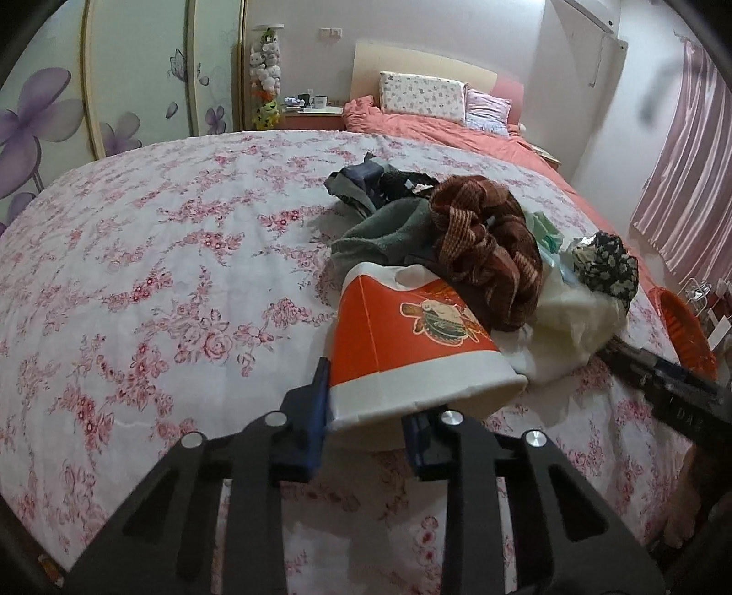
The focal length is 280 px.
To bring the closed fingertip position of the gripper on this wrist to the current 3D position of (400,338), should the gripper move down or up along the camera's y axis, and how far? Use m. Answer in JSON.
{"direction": "up", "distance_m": 0.020}

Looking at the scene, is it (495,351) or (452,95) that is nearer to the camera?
(495,351)

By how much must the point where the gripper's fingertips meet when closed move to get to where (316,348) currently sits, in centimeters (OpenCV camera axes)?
(-2.5, -1.0, 1.3)

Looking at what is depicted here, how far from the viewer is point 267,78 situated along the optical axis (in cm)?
147.5

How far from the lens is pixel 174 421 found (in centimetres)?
10.3

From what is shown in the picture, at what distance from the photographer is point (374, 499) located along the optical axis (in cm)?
9.6

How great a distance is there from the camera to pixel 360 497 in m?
0.097

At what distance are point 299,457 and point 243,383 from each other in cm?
7.3

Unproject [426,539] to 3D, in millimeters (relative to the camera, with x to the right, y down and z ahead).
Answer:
(26, 102, 85)

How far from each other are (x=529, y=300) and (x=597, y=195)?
127.92 inches

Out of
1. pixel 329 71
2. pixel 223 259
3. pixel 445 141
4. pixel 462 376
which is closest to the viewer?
pixel 462 376

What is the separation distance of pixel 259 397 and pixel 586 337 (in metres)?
0.190

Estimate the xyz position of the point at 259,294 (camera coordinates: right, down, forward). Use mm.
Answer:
(-64, -3, 162)

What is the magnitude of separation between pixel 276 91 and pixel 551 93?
8.101 ft

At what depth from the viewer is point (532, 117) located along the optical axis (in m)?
1.901

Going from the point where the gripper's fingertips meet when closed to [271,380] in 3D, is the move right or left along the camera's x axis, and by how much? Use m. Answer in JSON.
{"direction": "left", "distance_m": 0.045}

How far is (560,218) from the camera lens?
31.5cm

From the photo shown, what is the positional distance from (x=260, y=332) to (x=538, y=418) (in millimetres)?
164

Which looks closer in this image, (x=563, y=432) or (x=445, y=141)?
(x=563, y=432)

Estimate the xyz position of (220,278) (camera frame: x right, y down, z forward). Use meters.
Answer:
(-0.094, -0.014, 0.168)

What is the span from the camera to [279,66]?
4.930ft

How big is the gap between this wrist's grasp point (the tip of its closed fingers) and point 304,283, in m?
0.072

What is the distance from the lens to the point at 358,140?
0.382 meters

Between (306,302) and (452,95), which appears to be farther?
(452,95)

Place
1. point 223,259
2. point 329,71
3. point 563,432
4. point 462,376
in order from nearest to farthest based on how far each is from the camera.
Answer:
point 462,376, point 563,432, point 223,259, point 329,71

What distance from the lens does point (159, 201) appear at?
8.96 inches
